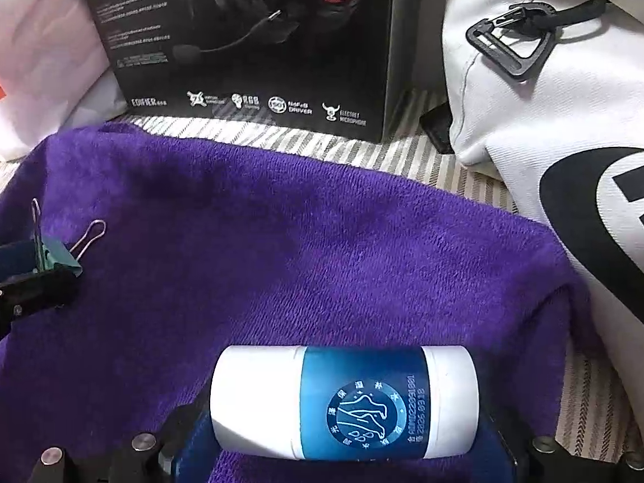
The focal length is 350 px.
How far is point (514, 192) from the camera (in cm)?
12.5
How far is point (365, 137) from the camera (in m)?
0.191
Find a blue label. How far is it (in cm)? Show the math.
Pixel: (364, 401)
Edges: (300, 403), (430, 403)
Size in pixels = 430 − 300 = 130 px
True size ≈ 3.4 cm
Distance from the camera = focal length × true size ÷ size in pixels = 350 × 3.4 ÷ 130 = 9.2 cm
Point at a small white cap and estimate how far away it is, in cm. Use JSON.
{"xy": [254, 393], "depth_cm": 8.8}
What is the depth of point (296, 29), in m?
0.138
